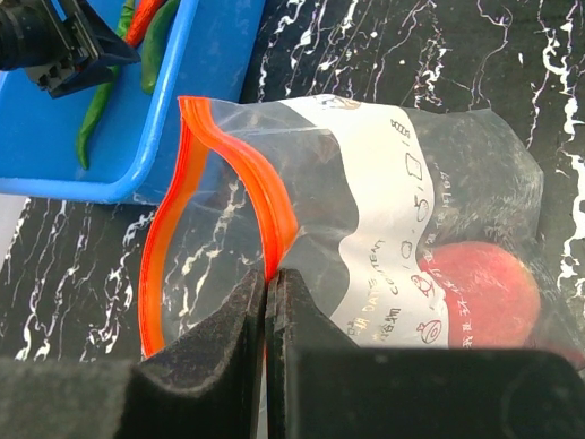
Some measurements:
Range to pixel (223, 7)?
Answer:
491 millimetres
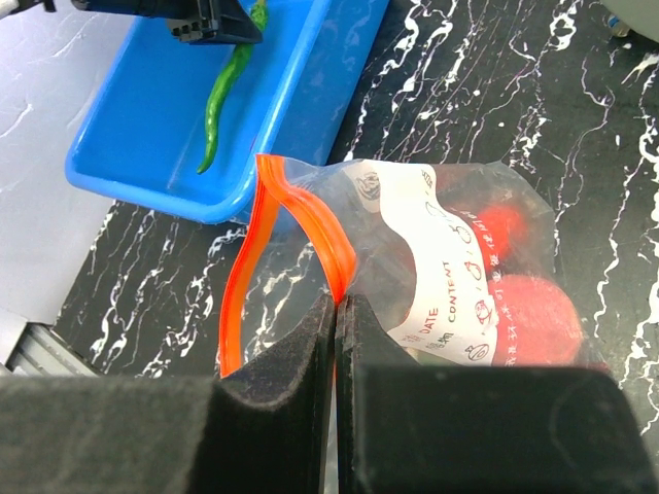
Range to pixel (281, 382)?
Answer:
79 millimetres
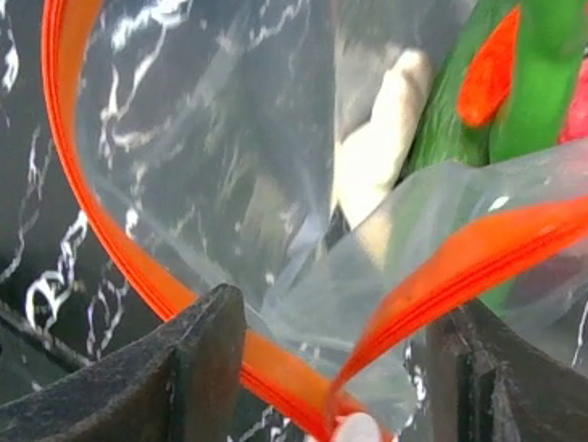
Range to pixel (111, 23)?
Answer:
432 millimetres
